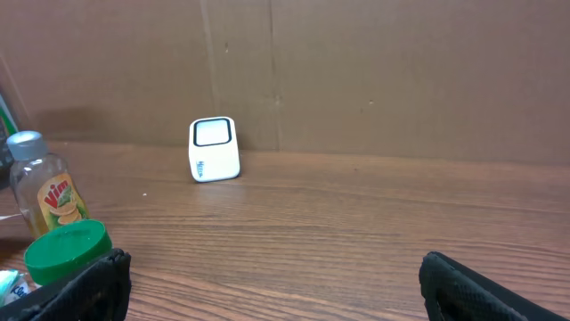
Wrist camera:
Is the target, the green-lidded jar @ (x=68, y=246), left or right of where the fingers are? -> left
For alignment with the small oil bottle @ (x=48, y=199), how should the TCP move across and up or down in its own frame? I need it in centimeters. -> left 27.4 cm / down 11.0 cm
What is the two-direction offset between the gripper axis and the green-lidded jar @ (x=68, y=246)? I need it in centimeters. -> left 20.1 cm / down 11.4 cm
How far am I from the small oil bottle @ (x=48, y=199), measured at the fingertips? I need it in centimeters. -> 36.3 cm
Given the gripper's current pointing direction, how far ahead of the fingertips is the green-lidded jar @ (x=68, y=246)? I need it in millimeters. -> 137 mm
